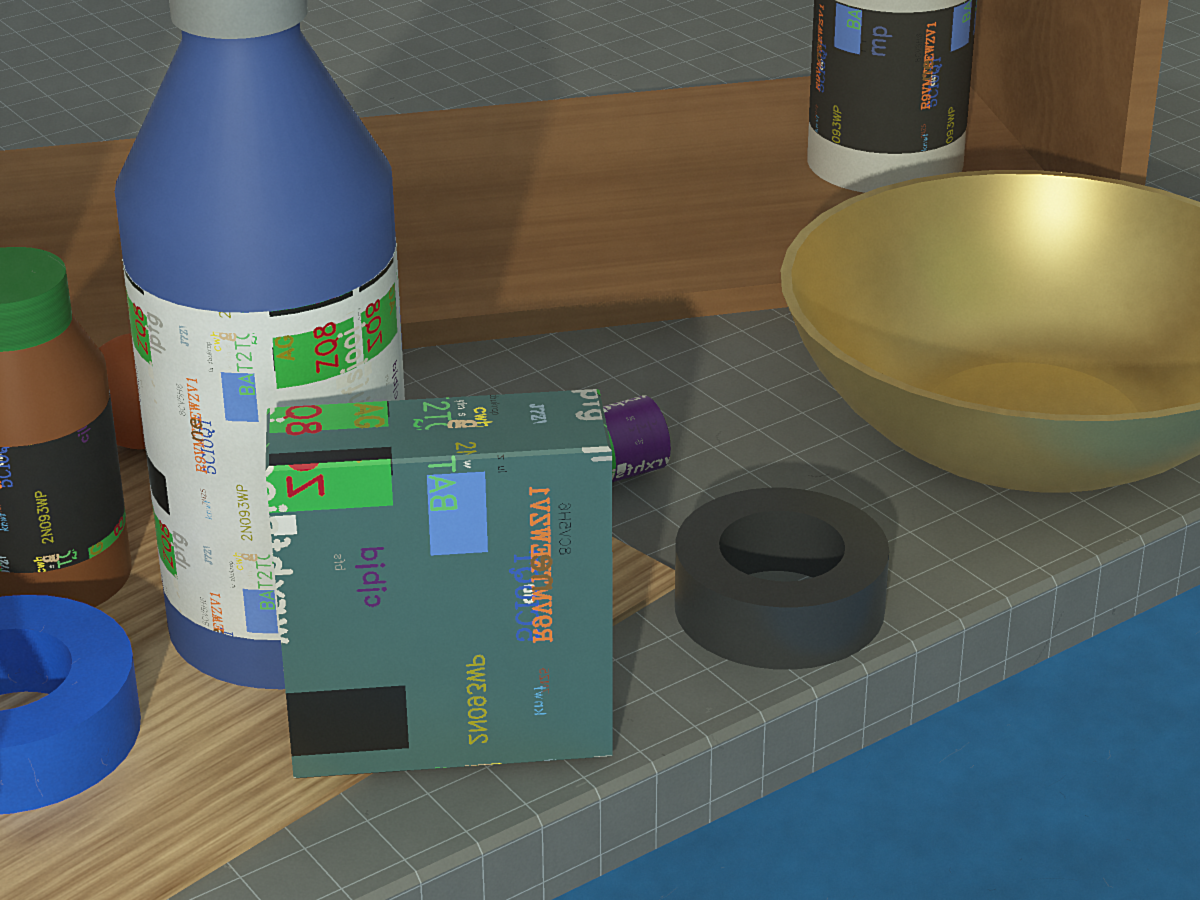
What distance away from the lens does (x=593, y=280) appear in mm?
758

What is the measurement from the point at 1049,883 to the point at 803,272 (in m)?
1.236

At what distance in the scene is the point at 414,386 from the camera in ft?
2.362

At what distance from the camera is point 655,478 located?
2.218ft

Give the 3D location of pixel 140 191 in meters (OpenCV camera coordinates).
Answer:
(-0.102, -0.057, 0.536)

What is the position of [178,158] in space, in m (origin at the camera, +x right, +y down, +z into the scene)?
(-0.092, -0.064, 0.529)

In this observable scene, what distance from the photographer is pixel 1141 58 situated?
741 mm

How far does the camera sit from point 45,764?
0.548 meters

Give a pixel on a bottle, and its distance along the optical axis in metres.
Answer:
[247,302], 0.534 metres

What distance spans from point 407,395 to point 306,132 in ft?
0.634

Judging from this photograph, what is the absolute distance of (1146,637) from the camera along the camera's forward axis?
210.0cm

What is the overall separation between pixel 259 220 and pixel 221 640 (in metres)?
0.115

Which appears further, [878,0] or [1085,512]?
[878,0]

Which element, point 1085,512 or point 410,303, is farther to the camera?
point 410,303

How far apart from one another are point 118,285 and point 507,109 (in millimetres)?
178

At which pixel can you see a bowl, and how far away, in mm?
(1011, 323), 732 mm

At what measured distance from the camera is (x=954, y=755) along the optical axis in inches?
77.32

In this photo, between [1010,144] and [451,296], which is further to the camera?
[1010,144]

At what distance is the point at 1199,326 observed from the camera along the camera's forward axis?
70.8 centimetres
